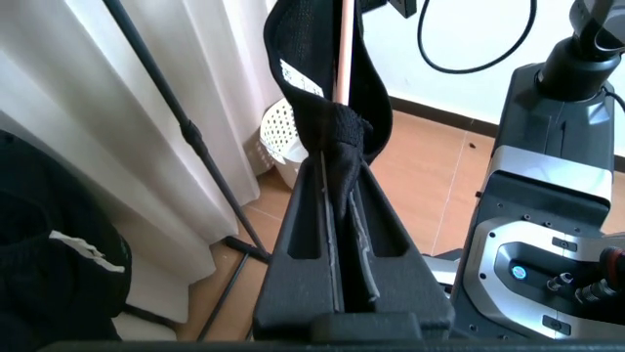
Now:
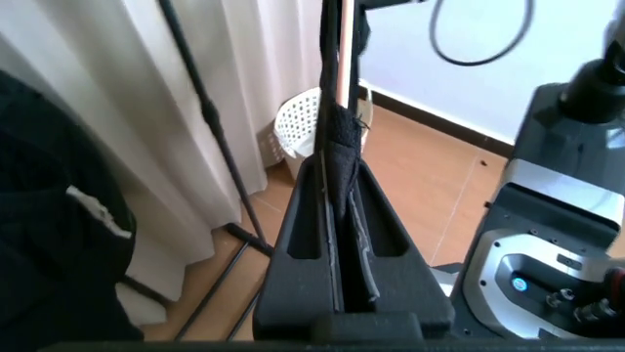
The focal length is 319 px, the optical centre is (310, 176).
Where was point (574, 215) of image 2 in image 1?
[564, 196]
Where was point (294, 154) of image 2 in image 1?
[283, 160]
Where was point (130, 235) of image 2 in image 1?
[123, 268]
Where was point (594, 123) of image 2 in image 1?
[573, 101]
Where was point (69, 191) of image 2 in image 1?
[53, 236]
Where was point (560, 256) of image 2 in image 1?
[555, 239]
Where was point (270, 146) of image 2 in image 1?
[258, 154]
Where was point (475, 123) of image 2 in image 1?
[459, 107]
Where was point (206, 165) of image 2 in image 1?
[195, 183]
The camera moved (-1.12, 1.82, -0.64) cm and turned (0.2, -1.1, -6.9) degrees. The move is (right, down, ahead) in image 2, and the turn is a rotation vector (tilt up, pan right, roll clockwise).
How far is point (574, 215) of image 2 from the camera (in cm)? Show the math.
In image 1: (564, 196)
Lens distortion: small
With the camera's turn undone = (564, 196) rotated by (-0.2, 1.1, 6.9) degrees = (570, 229)
Parallax in y = 229 − 215 = 14 px
Pixels from centre = 229 − 176 = 53 px
Depth = (focal length × move down − pixels from centre × move ahead) / parallax = (319 × 1.82 − 53 × (-0.64)) / 14 = (580.58 − (-33.92)) / 14 = 614.5 / 14 = 43.9 cm
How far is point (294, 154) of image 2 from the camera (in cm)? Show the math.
In image 1: (283, 160)
Lens distortion: small
With the camera's turn undone = (283, 160) rotated by (-0.2, 1.1, 6.9) degrees = (291, 158)
Parallax in y = 158 − 154 = 4 px, too small to triangulate
Estimated depth ≈ 123.8 cm
